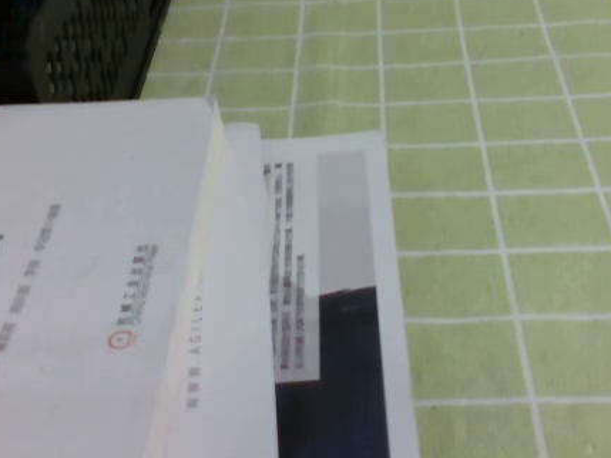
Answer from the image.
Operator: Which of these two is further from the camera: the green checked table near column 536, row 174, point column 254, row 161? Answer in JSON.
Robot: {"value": "green checked table near column 536, row 174"}
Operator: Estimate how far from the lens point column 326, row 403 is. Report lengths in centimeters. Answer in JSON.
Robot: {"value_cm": 24.1}
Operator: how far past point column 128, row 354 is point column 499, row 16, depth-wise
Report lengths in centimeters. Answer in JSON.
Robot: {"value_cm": 29.8}
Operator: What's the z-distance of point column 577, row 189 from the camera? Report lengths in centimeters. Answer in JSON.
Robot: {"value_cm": 38.5}
